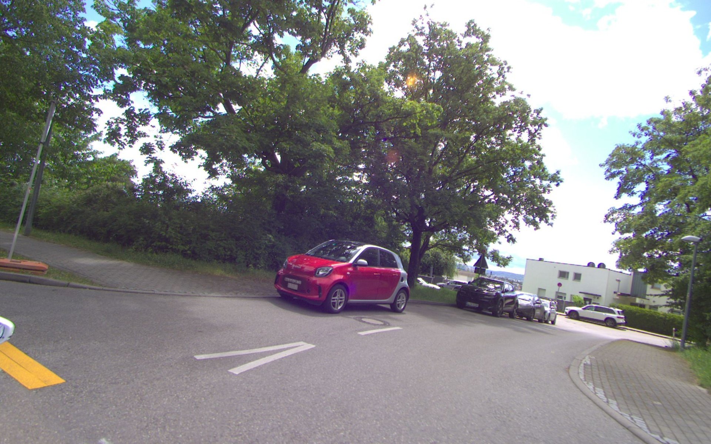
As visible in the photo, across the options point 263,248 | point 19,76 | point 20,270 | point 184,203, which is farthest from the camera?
point 184,203

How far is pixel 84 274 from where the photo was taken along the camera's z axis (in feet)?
23.1

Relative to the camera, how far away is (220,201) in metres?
14.3

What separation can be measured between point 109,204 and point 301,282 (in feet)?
28.3

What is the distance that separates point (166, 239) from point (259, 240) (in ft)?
8.80

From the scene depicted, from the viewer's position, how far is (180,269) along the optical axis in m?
9.15

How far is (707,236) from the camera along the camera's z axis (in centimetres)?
1372

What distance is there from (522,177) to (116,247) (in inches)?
750

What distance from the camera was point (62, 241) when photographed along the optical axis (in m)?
10.5

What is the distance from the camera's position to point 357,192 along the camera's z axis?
23.0 meters

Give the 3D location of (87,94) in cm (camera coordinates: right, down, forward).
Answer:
(-725, -355, 982)

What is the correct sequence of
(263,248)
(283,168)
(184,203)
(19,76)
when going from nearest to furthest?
(19,76)
(263,248)
(184,203)
(283,168)

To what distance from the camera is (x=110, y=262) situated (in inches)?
343

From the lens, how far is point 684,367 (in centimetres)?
796

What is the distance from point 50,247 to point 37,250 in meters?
0.87

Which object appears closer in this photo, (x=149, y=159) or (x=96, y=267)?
(x=96, y=267)

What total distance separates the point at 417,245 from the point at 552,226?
296 inches

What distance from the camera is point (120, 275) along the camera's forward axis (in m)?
7.43

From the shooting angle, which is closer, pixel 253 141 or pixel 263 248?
pixel 253 141

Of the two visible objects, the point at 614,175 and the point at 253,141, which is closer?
the point at 253,141

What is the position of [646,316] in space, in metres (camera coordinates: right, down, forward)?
(26.69, 7.52, 33.66)

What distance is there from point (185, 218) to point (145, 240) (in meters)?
1.26

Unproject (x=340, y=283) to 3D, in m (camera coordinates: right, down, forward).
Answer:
(-0.35, 1.05, 7.75)
